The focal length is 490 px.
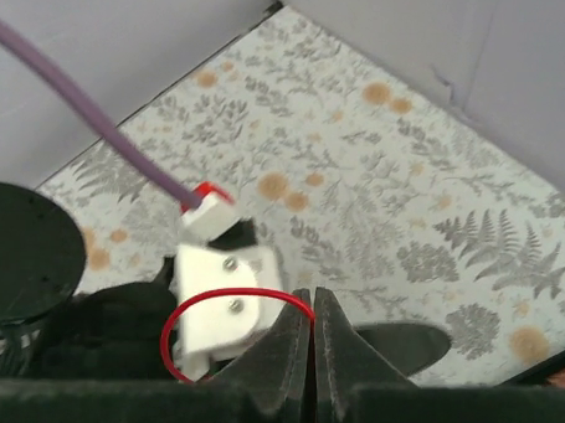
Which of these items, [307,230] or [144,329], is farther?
[307,230]

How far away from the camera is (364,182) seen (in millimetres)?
625

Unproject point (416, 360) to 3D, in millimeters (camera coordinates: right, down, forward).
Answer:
(87, 96, 305)

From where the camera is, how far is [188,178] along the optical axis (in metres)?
0.68

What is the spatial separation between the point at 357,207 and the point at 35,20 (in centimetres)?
45.5

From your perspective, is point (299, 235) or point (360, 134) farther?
point (360, 134)

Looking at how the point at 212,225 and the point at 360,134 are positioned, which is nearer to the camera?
the point at 212,225

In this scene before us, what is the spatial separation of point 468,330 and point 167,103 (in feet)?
1.74

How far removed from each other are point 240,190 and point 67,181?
0.832ft

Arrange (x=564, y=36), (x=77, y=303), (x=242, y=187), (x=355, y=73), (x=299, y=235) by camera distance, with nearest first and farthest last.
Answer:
(x=77, y=303)
(x=564, y=36)
(x=299, y=235)
(x=242, y=187)
(x=355, y=73)

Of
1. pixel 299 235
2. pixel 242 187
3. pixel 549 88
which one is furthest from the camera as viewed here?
pixel 242 187

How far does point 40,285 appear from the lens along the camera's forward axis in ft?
0.57

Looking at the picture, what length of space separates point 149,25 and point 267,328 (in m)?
0.65

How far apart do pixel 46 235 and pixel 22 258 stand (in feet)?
0.04

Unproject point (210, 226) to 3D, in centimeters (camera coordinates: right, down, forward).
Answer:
(-3.0, 0.7, 21.1)

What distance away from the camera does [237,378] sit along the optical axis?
8.0 centimetres

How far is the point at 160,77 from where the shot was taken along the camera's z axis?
2.626 feet

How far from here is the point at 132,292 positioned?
261mm

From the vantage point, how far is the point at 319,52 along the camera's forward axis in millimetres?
748

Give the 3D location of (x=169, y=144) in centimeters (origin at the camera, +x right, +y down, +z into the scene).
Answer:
(-15.9, -9.4, 71.1)

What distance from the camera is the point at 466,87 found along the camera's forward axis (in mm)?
615

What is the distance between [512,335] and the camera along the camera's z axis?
50.3 centimetres

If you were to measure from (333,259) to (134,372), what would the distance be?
0.37 m
